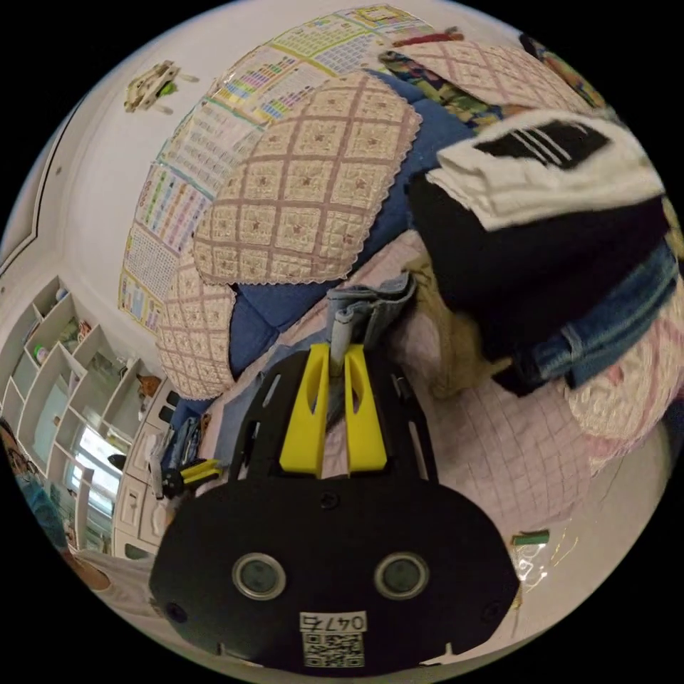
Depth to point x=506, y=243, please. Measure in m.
0.130 m
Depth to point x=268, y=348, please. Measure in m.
1.111 m
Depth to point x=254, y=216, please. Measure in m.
0.714 m
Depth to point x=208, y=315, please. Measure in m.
1.021 m
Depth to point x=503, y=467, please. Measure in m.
0.181 m
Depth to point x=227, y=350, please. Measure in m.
1.074 m
